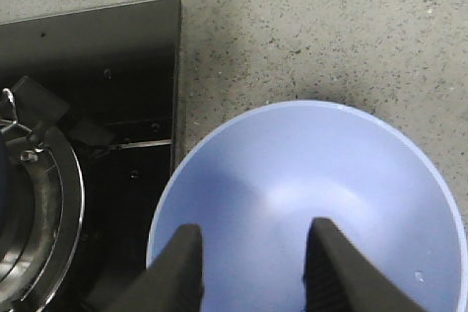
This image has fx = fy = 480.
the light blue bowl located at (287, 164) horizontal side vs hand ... Right.
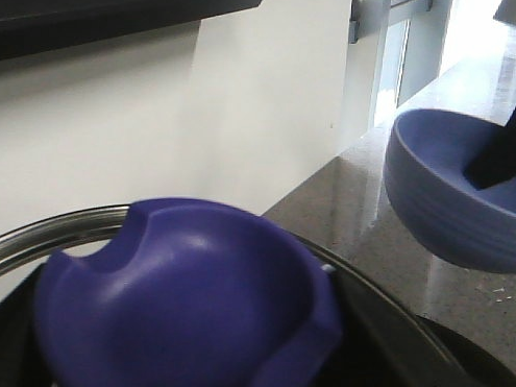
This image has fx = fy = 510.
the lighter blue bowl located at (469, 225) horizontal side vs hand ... Right.
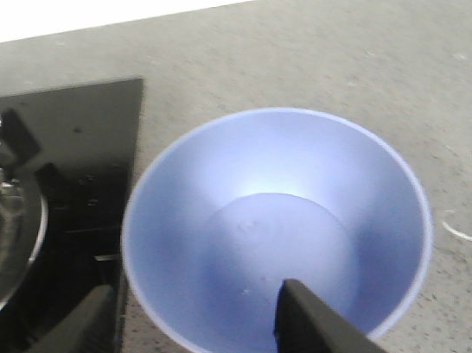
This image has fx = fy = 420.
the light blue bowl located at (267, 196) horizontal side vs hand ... Right.
